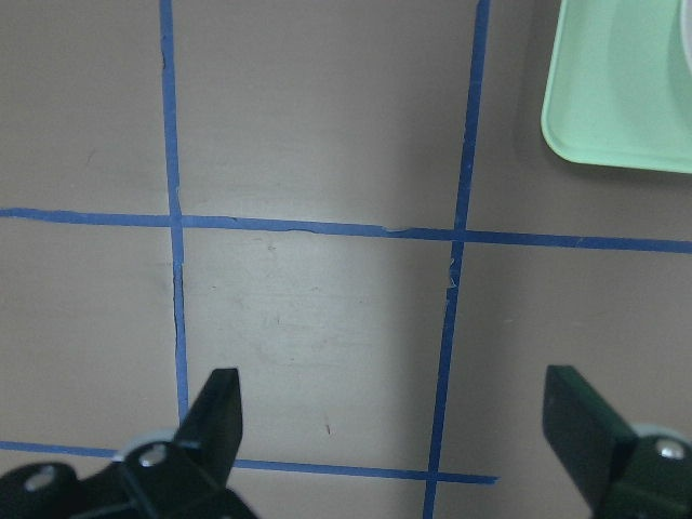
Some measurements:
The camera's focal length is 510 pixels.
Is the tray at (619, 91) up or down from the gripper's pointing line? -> Up.
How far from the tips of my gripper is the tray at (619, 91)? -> 34.3 cm.
